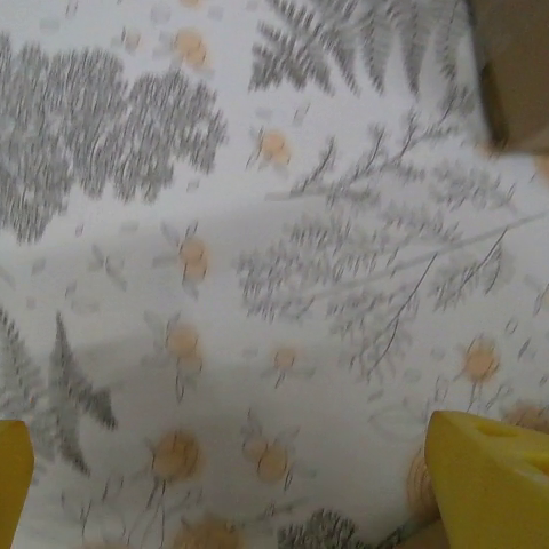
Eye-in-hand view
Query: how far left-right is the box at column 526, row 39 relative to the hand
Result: Approximately 13 cm to the right.
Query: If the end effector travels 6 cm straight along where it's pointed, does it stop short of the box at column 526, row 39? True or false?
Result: true
